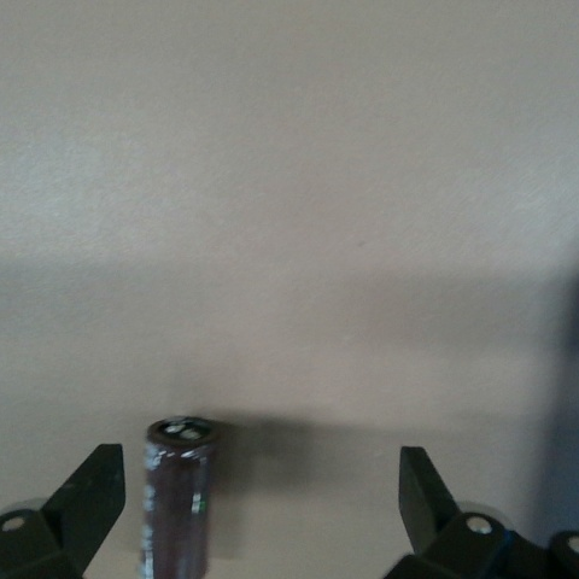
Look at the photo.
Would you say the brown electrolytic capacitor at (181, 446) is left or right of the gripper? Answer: Easy: left.
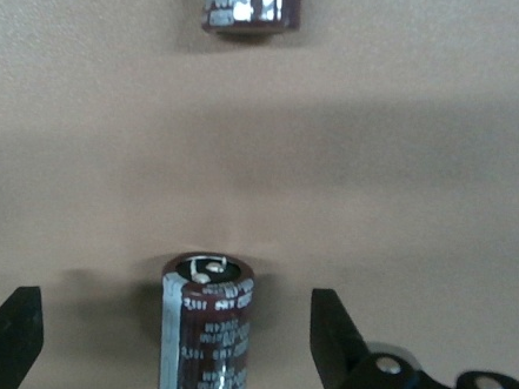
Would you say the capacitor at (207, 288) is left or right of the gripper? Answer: Easy: right.
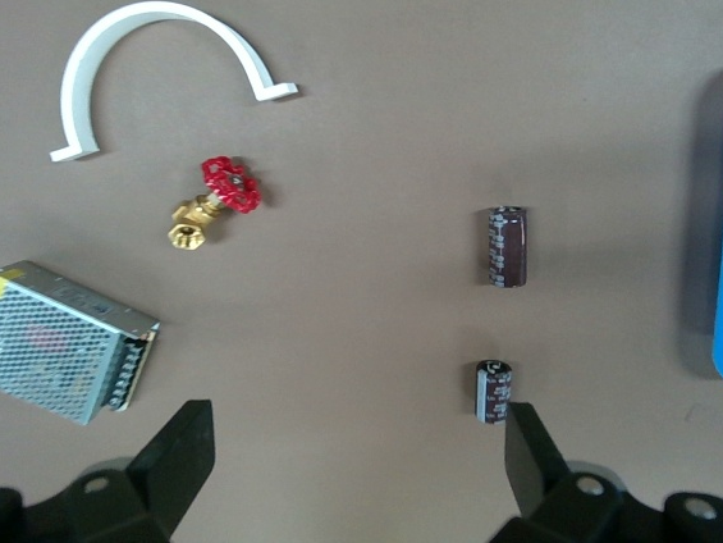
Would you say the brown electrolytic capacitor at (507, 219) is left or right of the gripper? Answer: Easy: right.
